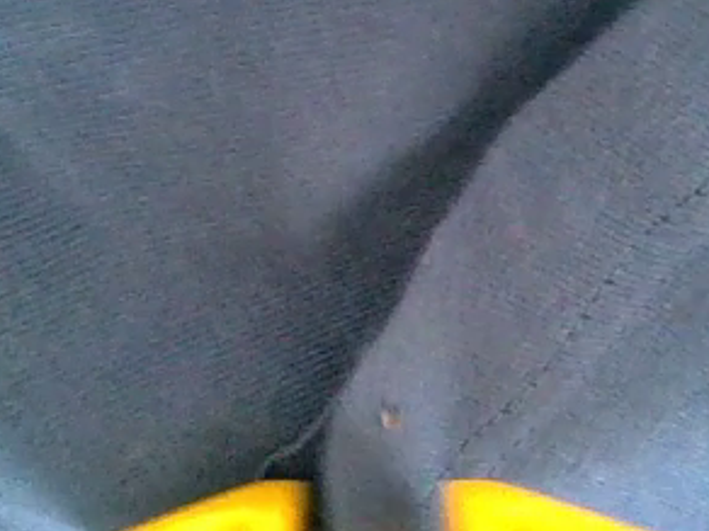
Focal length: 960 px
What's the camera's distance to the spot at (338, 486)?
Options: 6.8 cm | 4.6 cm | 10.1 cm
10.1 cm
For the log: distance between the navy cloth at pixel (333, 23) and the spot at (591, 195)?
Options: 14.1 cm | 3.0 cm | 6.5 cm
3.0 cm
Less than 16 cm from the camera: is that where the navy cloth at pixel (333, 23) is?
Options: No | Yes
Yes
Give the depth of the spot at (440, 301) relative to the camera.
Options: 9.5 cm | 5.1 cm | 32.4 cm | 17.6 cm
9.5 cm
